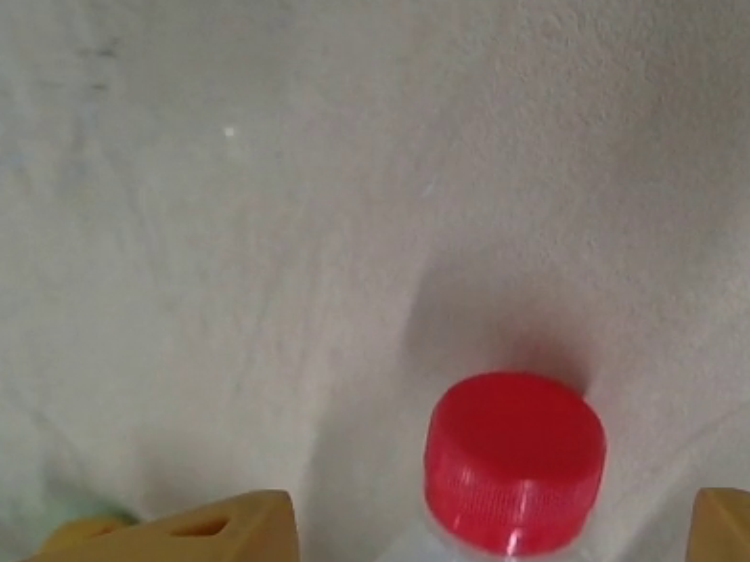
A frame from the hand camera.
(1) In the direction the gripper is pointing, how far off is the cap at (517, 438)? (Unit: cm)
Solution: About 3.0 cm along the axis.
